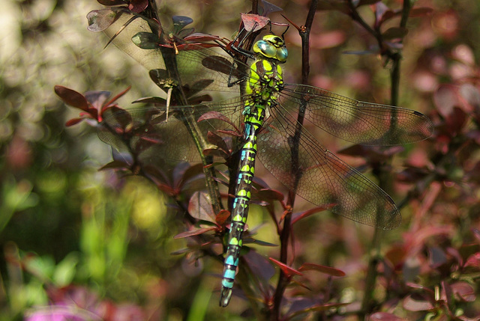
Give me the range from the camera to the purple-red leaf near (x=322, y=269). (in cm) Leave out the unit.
14.7
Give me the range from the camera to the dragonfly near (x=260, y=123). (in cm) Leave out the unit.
17.5
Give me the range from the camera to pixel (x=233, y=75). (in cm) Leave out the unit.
17.2
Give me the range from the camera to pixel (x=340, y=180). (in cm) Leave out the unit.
17.2
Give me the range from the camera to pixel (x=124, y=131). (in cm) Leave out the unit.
15.9
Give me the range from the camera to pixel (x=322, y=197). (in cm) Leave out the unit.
17.1
